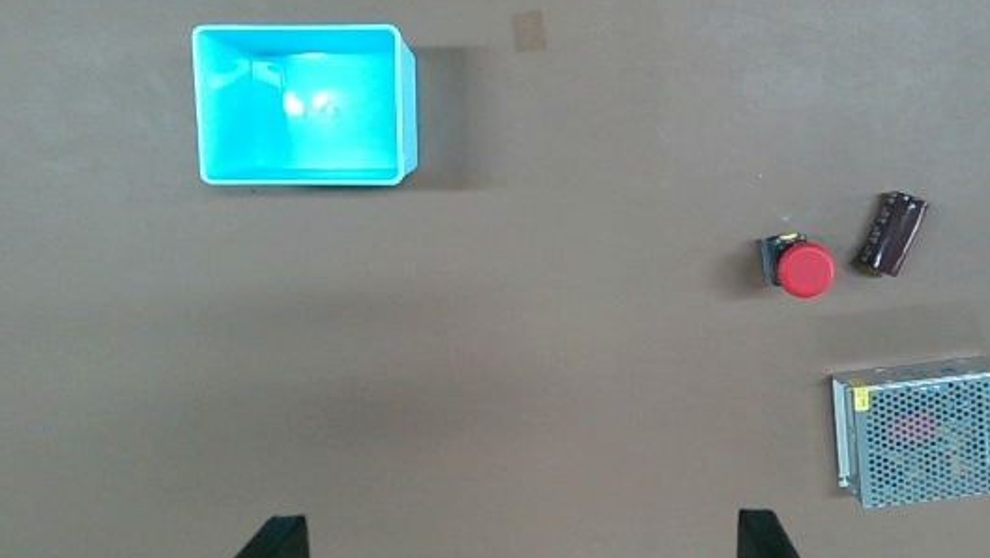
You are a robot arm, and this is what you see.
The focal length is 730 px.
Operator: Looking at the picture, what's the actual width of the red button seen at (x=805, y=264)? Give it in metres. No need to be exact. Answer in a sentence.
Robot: The true width of the red button seen at (x=805, y=264) is 0.04 metres.
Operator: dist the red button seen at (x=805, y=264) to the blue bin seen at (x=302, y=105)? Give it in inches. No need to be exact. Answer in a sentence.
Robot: A string stretched from the red button seen at (x=805, y=264) to the blue bin seen at (x=302, y=105) would measure 16 inches.
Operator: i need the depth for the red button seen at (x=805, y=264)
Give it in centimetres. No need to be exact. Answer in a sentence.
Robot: The distance from the camera to the red button seen at (x=805, y=264) is 50 centimetres.
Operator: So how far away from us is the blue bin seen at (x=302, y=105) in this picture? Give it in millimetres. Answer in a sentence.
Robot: The range from the camera to the blue bin seen at (x=302, y=105) is 567 millimetres.
